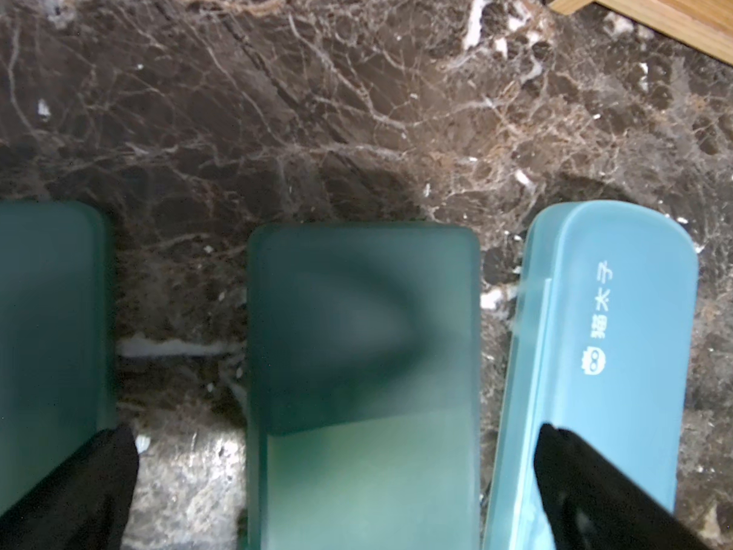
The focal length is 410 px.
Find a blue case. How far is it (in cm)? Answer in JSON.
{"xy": [597, 375], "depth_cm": 14.5}
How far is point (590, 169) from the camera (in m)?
0.17
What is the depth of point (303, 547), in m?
0.11
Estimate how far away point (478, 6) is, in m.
0.15
